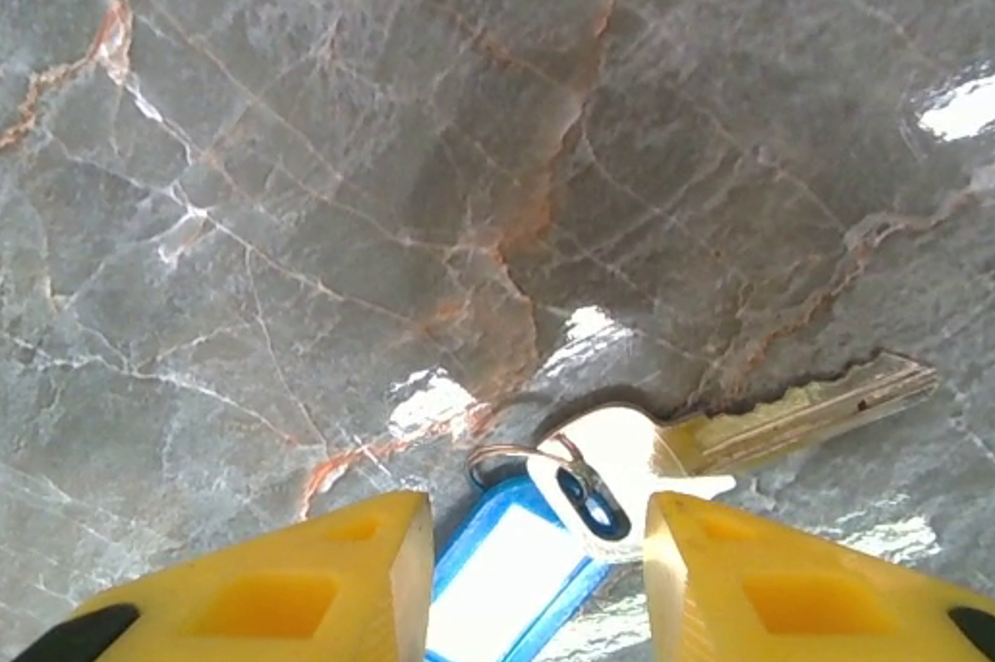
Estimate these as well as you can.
fingertips to the blue tag along approach axis (cm): 0.9
sideways offset of the blue tag from fingertips (cm; positive means right): -0.4
wrist cam up-down from the gripper's centerline to the blue tag (cm; positive means up): -1.9
